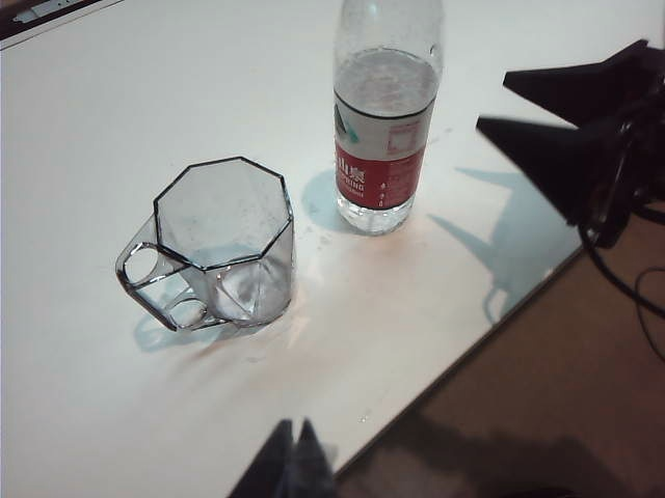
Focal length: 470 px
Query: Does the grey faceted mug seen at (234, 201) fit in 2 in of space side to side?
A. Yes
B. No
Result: B
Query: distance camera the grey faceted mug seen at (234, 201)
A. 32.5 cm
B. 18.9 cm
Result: A
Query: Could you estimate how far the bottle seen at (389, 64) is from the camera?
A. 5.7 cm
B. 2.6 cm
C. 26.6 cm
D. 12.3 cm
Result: C
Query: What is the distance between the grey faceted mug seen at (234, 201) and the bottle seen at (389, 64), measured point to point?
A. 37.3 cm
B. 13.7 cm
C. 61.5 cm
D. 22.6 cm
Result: B
